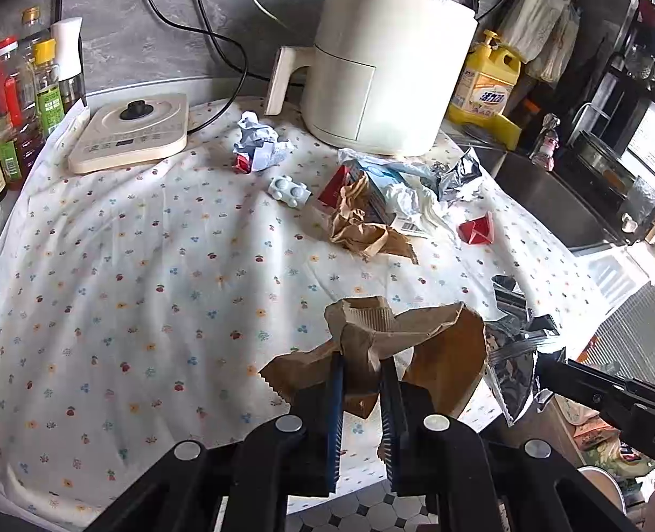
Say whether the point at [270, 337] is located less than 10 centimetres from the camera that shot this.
Nope.
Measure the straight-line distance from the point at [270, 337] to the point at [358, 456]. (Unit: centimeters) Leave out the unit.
10.7
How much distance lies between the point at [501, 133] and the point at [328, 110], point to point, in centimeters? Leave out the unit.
48.9
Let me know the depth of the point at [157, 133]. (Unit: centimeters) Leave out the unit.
37.4
